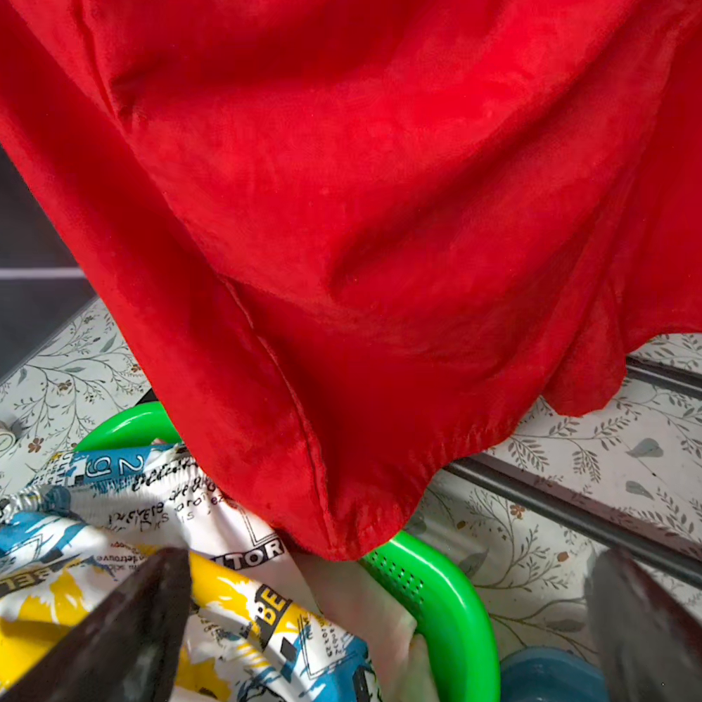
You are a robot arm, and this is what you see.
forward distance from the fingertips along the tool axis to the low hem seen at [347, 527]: 0.152 m
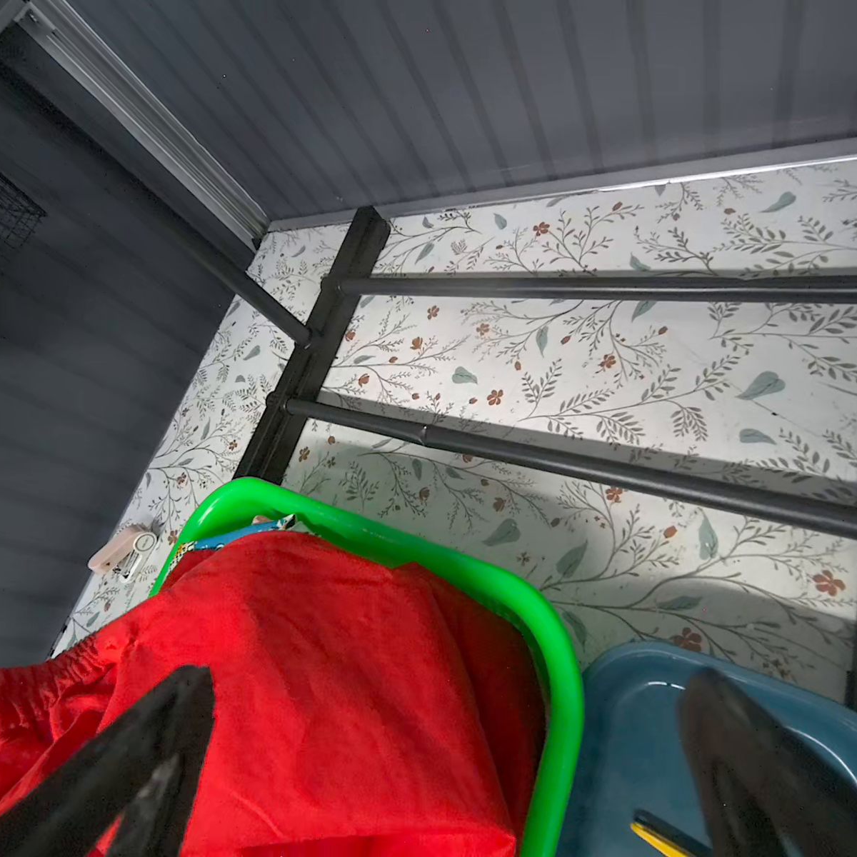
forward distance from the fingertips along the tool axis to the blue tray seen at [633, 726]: 0.132 m
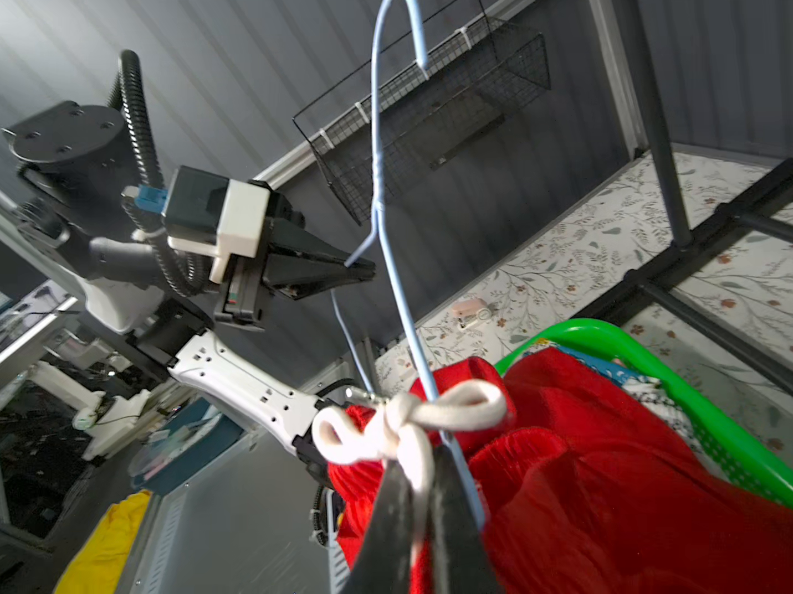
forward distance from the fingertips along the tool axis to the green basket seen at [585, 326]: 0.285 m
